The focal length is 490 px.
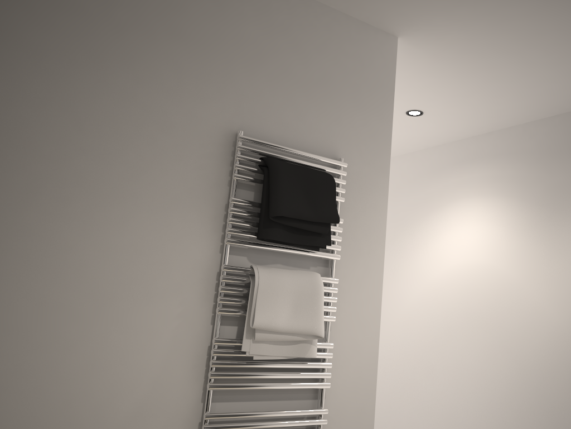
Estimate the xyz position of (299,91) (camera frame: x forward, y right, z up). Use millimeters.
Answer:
(1910, 55, 412)

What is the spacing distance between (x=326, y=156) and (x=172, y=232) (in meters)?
0.69

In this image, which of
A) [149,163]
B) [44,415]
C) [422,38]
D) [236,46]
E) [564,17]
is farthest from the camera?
[422,38]

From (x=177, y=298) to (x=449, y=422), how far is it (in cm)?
238

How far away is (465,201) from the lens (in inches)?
132

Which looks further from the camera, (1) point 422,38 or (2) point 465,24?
(1) point 422,38

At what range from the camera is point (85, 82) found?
4.94 feet

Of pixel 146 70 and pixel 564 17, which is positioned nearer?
pixel 146 70

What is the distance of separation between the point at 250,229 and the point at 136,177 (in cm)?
43

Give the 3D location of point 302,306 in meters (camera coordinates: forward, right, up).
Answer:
(1.70, 0.06, -0.37)

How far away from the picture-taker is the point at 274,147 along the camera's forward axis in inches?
69.9

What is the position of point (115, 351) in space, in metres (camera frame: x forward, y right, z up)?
(1.47, -0.51, -0.45)

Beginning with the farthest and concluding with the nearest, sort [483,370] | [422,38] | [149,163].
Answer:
[483,370] > [422,38] > [149,163]

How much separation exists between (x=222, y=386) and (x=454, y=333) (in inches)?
84.2

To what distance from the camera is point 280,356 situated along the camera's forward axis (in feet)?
5.47

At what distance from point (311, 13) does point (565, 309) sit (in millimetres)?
2050

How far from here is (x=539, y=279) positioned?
2810 mm

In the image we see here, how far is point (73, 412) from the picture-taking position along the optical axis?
1.39 meters

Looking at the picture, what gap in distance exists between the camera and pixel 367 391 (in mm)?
1923

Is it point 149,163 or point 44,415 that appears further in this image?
point 149,163

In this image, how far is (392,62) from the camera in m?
2.18

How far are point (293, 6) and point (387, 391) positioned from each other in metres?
2.88

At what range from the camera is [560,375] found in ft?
8.59
